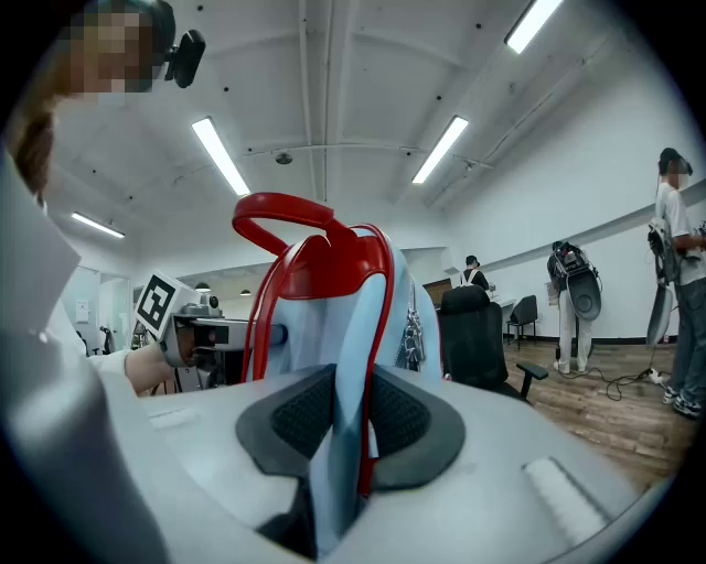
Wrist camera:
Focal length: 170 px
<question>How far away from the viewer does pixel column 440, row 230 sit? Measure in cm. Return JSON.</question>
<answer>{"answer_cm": 375.2}</answer>
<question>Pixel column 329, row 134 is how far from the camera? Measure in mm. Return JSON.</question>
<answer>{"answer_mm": 1850}</answer>
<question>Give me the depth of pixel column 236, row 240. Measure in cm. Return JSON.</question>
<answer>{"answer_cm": 304.1}</answer>
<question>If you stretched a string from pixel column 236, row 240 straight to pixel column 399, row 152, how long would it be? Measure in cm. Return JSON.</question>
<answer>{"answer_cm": 356.6}</answer>
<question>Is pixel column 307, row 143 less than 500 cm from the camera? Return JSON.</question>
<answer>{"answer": true}</answer>
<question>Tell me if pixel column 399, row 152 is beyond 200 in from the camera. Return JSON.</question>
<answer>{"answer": false}</answer>
